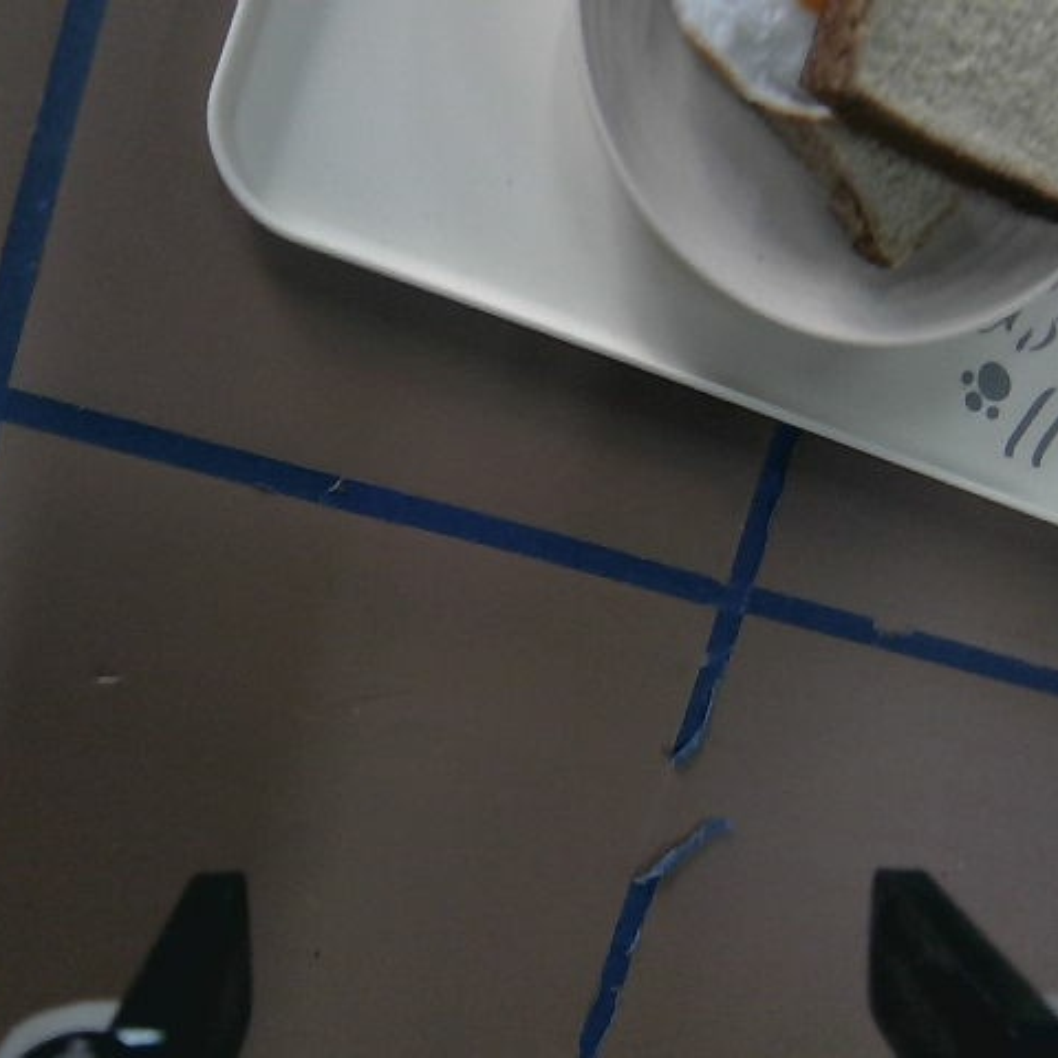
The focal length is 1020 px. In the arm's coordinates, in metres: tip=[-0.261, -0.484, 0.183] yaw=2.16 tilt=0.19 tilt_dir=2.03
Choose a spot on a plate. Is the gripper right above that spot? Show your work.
Plate: pixel (713, 177)
Going straight down, the gripper lands at: (403, 627)
Offset right in the image ≈ 0.104 m
Offset up in the image ≈ 0.145 m
Image right, in the arm's axes = (cos(yaw), sin(yaw)) = (cos(2.16), sin(2.16)) = (-0.556, 0.831)
Image up, in the arm's axes = (-sin(yaw), cos(yaw)) = (-0.831, -0.556)
Move = offset right × image right + offset up × image up = 0.104 × (-0.556, 0.831) + 0.145 × (-0.831, -0.556) = (-0.178, 0.006) m
New position = tip + move = (-0.261, -0.484) + (-0.178, 0.006) = (-0.439, -0.478) m
Length of the move = √((-0.178)² + 0.006²) = 0.178 m
Lined up (within 0.02 m)? 0.178 ≥ 0.02, so no
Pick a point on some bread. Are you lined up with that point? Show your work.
Bread: pixel (1001, 93)
Going straight down, the gripper lands at: (403, 627)
Offset right in the image ≈ 0.149 m
Offset up in the image ≈ 0.152 m
Image right, in the arm's axes = (cos(yaw), sin(yaw)) = (cos(2.16), sin(2.16)) = (-0.556, 0.831)
Image up, in the arm's axes = (-sin(yaw), cos(yaw)) = (-0.831, -0.556)
Move = offset right × image right + offset up × image up = 0.149 × (-0.556, 0.831) + 0.152 × (-0.831, -0.556) = (-0.209, 0.039) m
New position = tip + move = (-0.261, -0.484) + (-0.209, 0.039) = (-0.470, -0.445) m
Length of the move = √((-0.209)² + 0.039²) = 0.213 m
Lined up (within 0.02 m)? 0.213 ≥ 0.02, so no
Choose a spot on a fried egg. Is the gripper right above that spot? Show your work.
Fried egg: pixel (757, 42)
Going straight down, the gripper lands at: (403, 627)
Offset right in the image ≈ 0.113 m
Offset up in the image ≈ 0.183 m
Image right, in the arm's axes = (cos(yaw), sin(yaw)) = (cos(2.16), sin(2.16)) = (-0.556, 0.831)
Image up, in the arm's axes = (-sin(yaw), cos(yaw)) = (-0.831, -0.556)
Move = offset right × image right + offset up × image up = 0.113 × (-0.556, 0.831) + 0.183 × (-0.831, -0.556) = (-0.215, -0.008) m
New position = tip + move = (-0.261, -0.484) + (-0.215, -0.008) = (-0.476, -0.492) m
Length of the move = √((-0.215)² + (-0.008)²) = 0.215 m
Lined up (within 0.02 m)? 0.215 ≥ 0.02, so no
